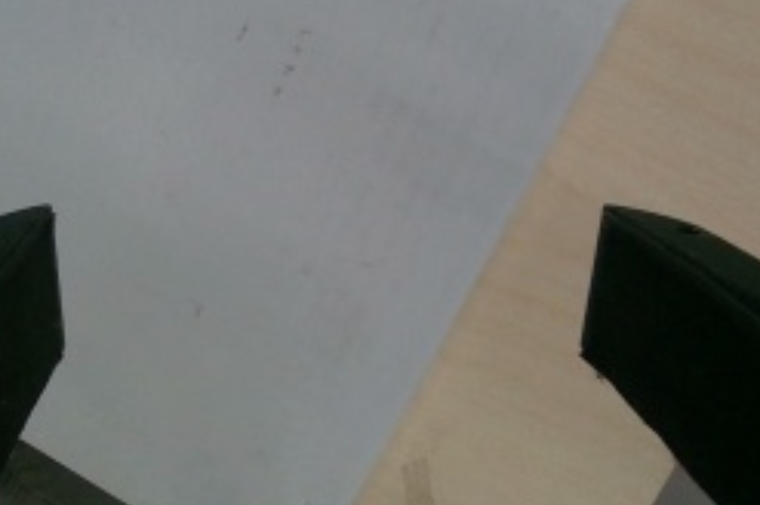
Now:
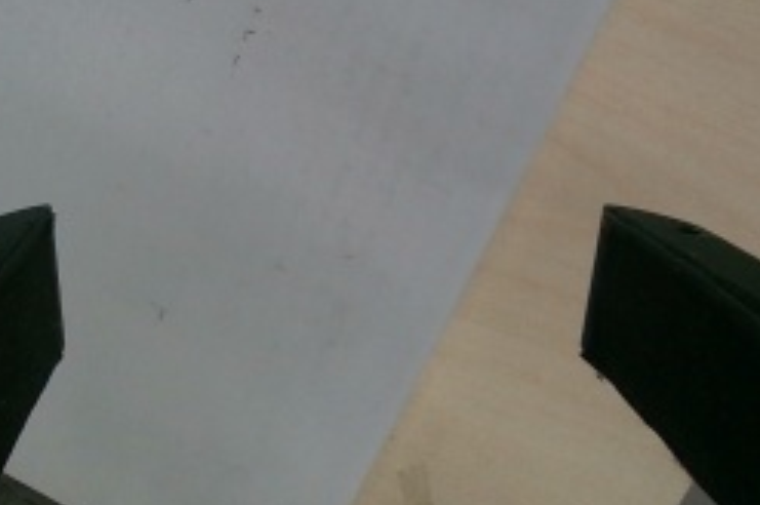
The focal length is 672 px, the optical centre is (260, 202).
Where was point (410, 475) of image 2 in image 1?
[413, 469]
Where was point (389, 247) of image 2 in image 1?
[402, 258]
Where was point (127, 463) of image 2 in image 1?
[158, 446]
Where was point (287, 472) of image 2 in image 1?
[304, 459]
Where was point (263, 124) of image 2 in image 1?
[297, 147]
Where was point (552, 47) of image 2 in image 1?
[547, 93]
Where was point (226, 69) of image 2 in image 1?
[268, 98]
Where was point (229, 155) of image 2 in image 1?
[266, 172]
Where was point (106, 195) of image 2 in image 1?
[155, 202]
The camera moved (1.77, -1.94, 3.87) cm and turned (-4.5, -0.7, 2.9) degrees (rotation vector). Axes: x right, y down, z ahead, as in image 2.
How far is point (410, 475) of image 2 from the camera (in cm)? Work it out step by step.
Same point in image 1: (413, 469)
Lens distortion: small
With the camera's turn undone = (413, 469) rotated by (4.5, 0.7, -2.9) degrees = (429, 402)
Disparity in y = 402 - 475 = -73 px
Pixels from centre = 402 - 202 = 200 px
Depth = (focal length · move down - pixels from centre · move ahead) / disparity = (672 · (-1.94) - 200 · 3.87) / (-73) = (-1303.68 - 774) / (-73) = -2077.68 / (-73) = 28.5 cm
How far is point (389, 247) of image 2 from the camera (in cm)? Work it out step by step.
Same point in image 1: (402, 258)
Lens distortion: small
With the camera's turn undone = (402, 258) rotated by (4.5, 0.7, -2.9) degrees = (411, 198)
Disparity in y = 198 - 247 = -49 px
Pixels from centre = 198 - 202 = -4 px
Depth = (focal length · move down - pixels from centre · move ahead) / disparity = (672 · (-1.94) - (-4) · 3.87) / (-49) = (-1303.68 - (-15.48)) / (-49) = -1288.2 / (-49) = 26.3 cm
